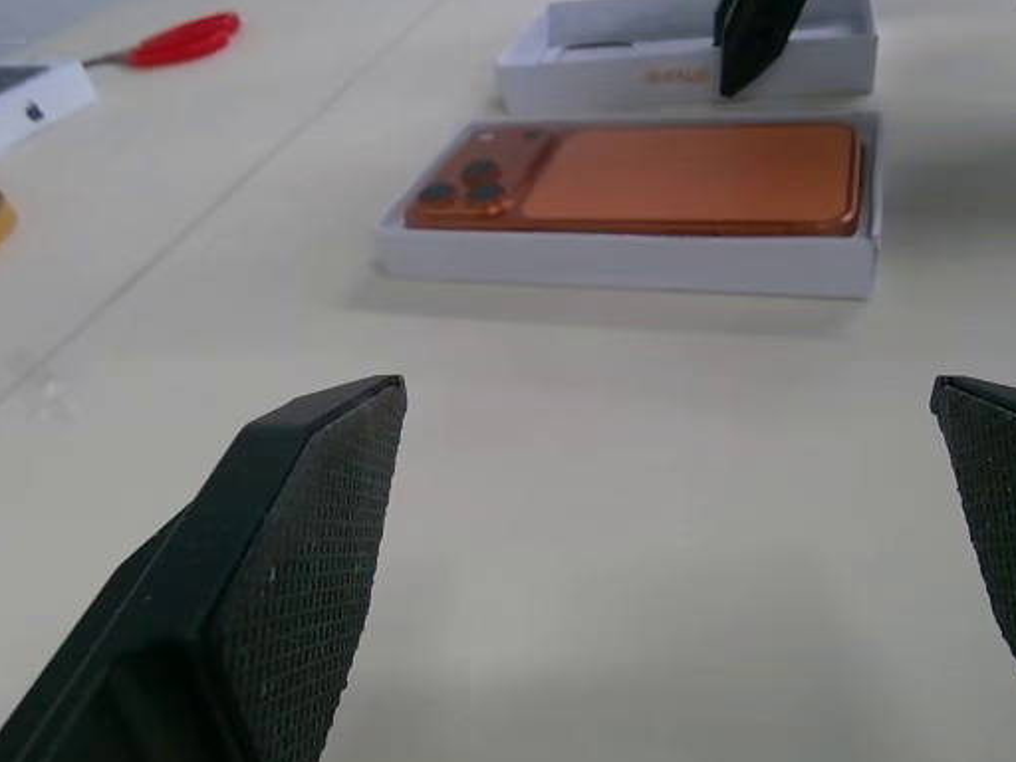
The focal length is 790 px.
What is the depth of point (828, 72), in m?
0.344
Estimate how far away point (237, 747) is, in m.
0.059
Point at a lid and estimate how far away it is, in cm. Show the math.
Location: (598, 82)
Edge pixels: (497, 75), (875, 33)
Size in pixels = √((875 - 497)² + (75 - 33)²) = 380 px
Physical size ≈ 17.4 cm
Depth = focal length · physical size / size in pixels = 790 · 17.4 / 380 = 36.2 cm
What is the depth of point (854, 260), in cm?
22.8
